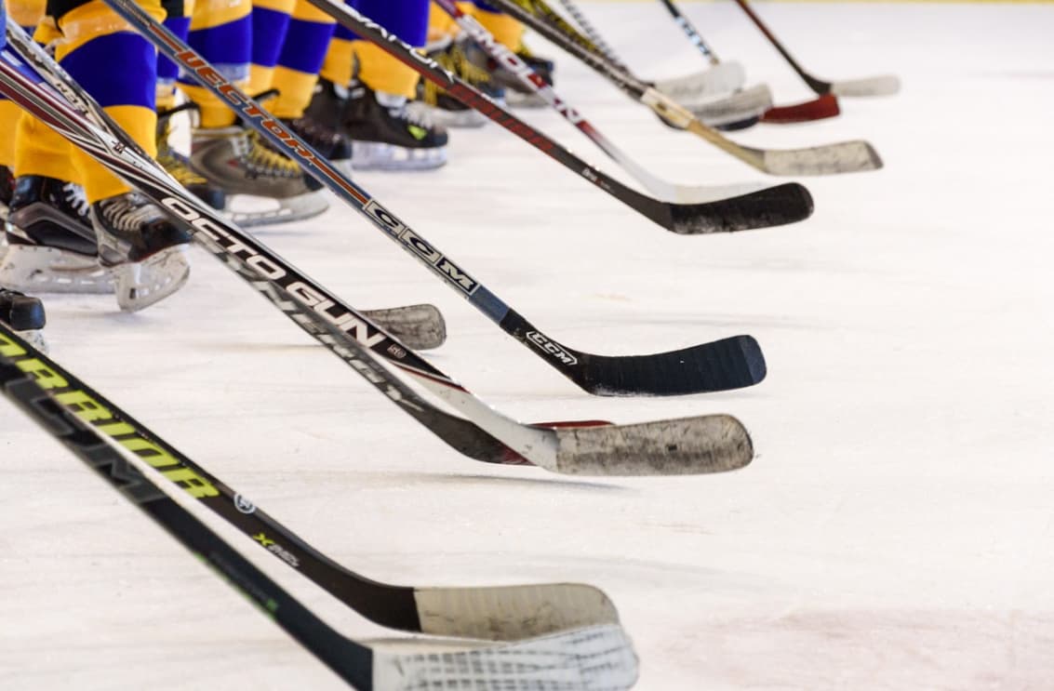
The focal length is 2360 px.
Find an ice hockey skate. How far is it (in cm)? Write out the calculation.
Location: (253, 177)
Opposite edges: (192, 138), (316, 215)
Size in pixels = √((316 − 192)² + (215 − 138)²) = 146 px
True size ≈ 27.6 cm
Distance = focal length × true size / size in pixels = 2360 × 27.6 / 146 = 446.1 cm
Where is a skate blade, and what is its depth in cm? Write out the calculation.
Location: (273, 208)
Opposite edges: (224, 212), (327, 205)
Size in pixels = √((327 − 224)² + (212 − 205)²) = 103 px
True size ≈ 19.8 cm
Distance = focal length × true size / size in pixels = 2360 × 19.8 / 103 = 453.7 cm
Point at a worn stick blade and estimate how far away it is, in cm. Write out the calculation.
Location: (512, 609)
Opposite edges: (419, 613), (615, 609)
Size in pixels = √((615 − 419)² + (613 − 609)²) = 196 px
True size ≈ 20.7 cm
Distance = focal length × true size / size in pixels = 2360 × 20.7 / 196 = 249.2 cm
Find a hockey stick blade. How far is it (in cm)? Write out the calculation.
Location: (674, 370)
Opposite edges: (581, 376), (763, 364)
Size in pixels = √((763 − 581)² + (376 − 364)²) = 182 px
True size ≈ 25.1 cm
Distance = focal length × true size / size in pixels = 2360 × 25.1 / 182 = 325.5 cm
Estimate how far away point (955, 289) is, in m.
3.98
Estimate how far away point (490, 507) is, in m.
2.86
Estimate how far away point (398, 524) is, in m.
2.81
